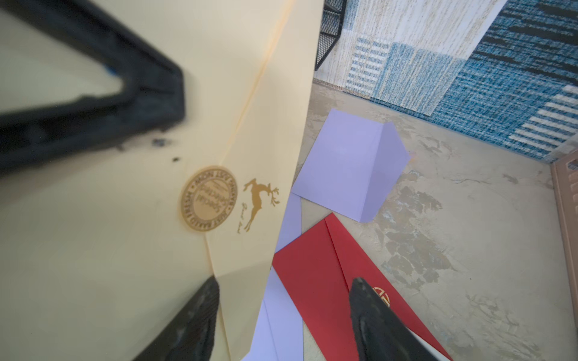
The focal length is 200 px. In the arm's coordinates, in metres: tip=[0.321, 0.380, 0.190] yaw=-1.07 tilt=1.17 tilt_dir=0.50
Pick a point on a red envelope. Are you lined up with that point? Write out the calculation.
Red envelope: pixel (320, 262)
Going straight down, the gripper lands at: (283, 334)
Gap right in the picture ≈ 0.047 m
Gap up in the picture ≈ 0.073 m
Picture right, in the arm's axes = (cos(yaw), sin(yaw)) = (cos(-1.07), sin(-1.07)) = (0.480, -0.877)
Picture up, in the arm's axes = (-sin(yaw), cos(yaw)) = (0.877, 0.480)
Move = gap right × picture right + gap up × picture up = 0.047 × (0.480, -0.877) + 0.073 × (0.877, 0.480) = (0.087, -0.006) m
New position = tip + move = (0.321, 0.380) + (0.087, -0.006) = (0.408, 0.374) m
Distance to move = √(0.087² + (-0.006)²) = 0.087 m
Lined up (within 0.02 m)? 0.087 ≥ 0.02, so no
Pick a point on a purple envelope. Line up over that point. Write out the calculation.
Purple envelope: pixel (358, 158)
Going straight down, the gripper lands at: (283, 334)
Gap right in the picture ≈ 0.130 m
Gap up in the picture ≈ 0.242 m
Picture right, in the arm's axes = (cos(yaw), sin(yaw)) = (cos(-1.07), sin(-1.07)) = (0.480, -0.877)
Picture up, in the arm's axes = (-sin(yaw), cos(yaw)) = (0.877, 0.480)
Move = gap right × picture right + gap up × picture up = 0.130 × (0.480, -0.877) + 0.242 × (0.877, 0.480) = (0.275, 0.002) m
New position = tip + move = (0.321, 0.380) + (0.275, 0.002) = (0.596, 0.382) m
Distance to move = √(0.275² + 0.002²) = 0.275 m
Lined up to begin with (within 0.02 m)? 0.275 ≥ 0.02, so no
